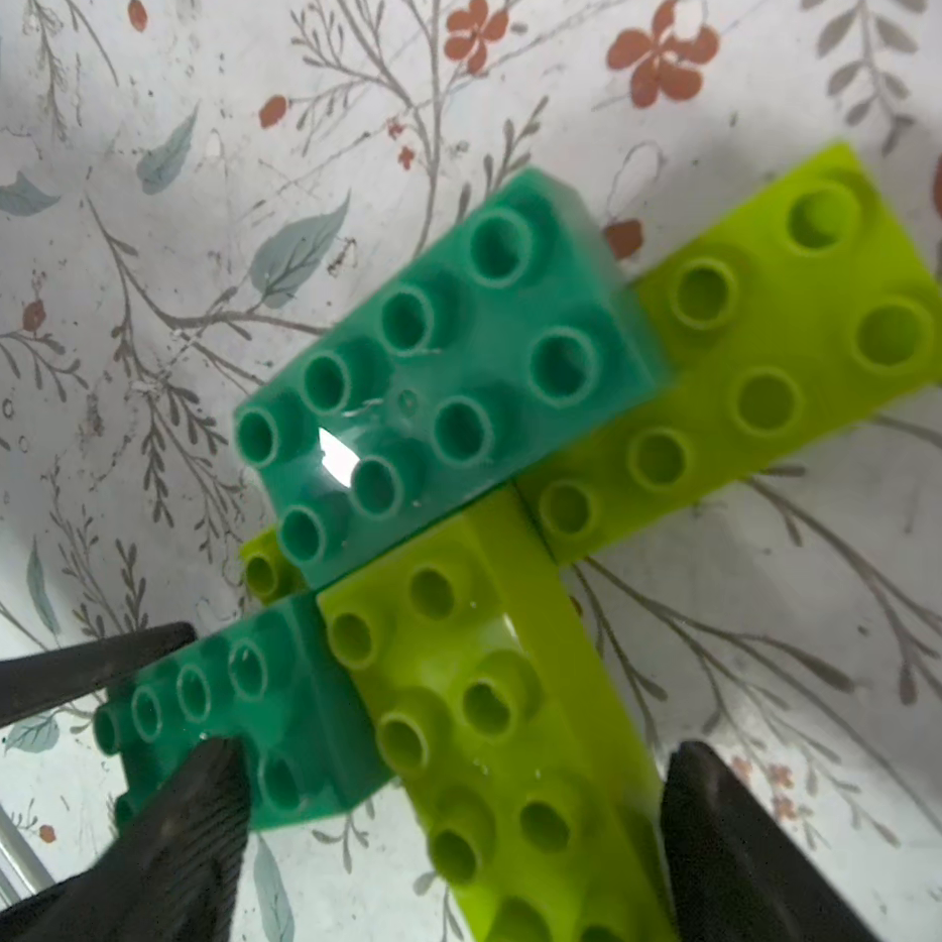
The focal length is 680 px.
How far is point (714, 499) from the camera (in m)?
0.12
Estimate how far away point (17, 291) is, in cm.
20.0
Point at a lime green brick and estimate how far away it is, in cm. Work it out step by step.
Pixel: (546, 892)
Opposite edges: (417, 812), (625, 713)
Size in pixels = √((625 - 417)² + (812 - 713)²) = 230 px
Actual size ≈ 3.3 cm
Depth = focal length · actual size / size in pixels = 680 · 3.3 / 230 = 9.8 cm
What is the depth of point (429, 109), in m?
0.14
